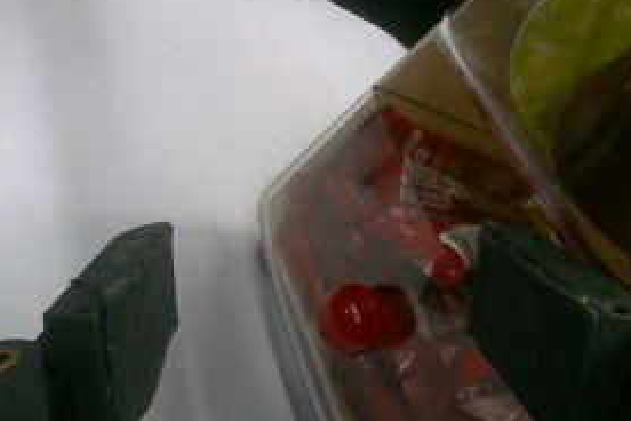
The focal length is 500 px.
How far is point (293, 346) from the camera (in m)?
0.157
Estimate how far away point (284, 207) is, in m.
0.166
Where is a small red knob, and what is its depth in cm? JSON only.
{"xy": [364, 316], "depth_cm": 11.8}
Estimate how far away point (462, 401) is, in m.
0.114
